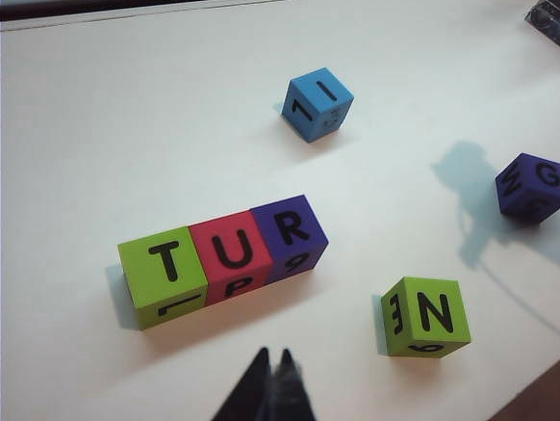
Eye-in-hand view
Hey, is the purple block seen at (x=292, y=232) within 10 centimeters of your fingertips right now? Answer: No.
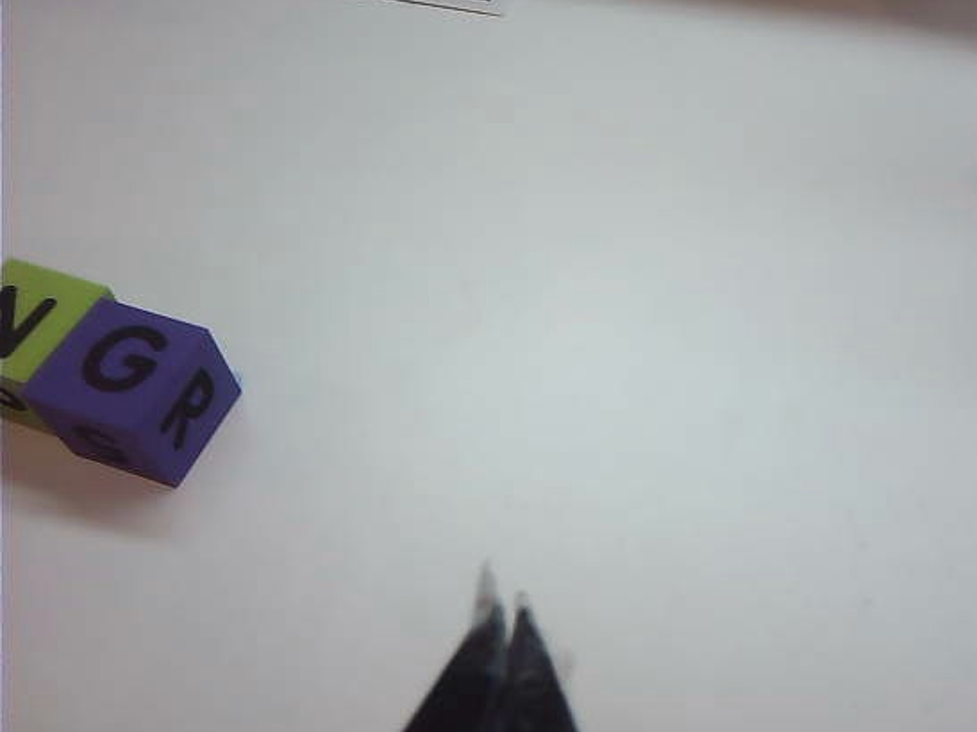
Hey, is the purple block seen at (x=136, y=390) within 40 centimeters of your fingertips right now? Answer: Yes.
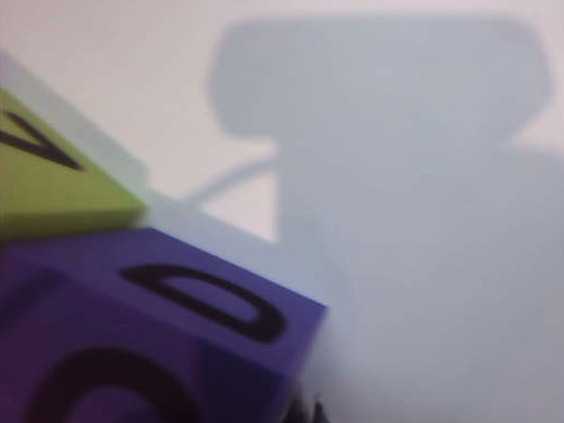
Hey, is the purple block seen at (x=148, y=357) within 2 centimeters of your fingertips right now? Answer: No.
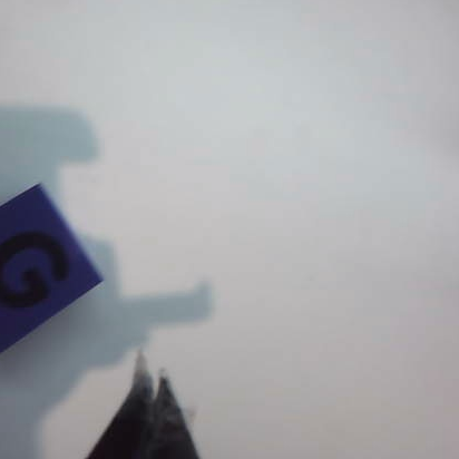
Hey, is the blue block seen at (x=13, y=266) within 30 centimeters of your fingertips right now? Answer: Yes.
